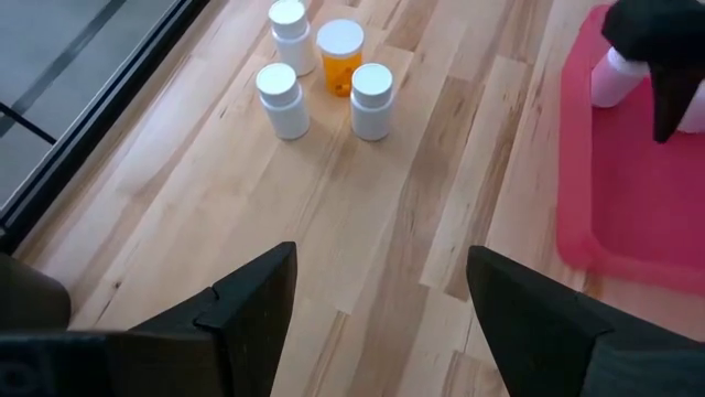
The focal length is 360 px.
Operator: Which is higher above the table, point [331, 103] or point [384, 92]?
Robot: Point [384, 92]
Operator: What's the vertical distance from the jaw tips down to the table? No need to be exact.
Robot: 21 centimetres
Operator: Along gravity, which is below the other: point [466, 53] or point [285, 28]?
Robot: Point [466, 53]
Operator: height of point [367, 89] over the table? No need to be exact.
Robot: 7 centimetres
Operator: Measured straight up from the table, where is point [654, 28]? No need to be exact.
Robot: 16 centimetres
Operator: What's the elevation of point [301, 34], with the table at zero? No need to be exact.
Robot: 5 centimetres
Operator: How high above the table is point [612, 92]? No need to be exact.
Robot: 3 centimetres
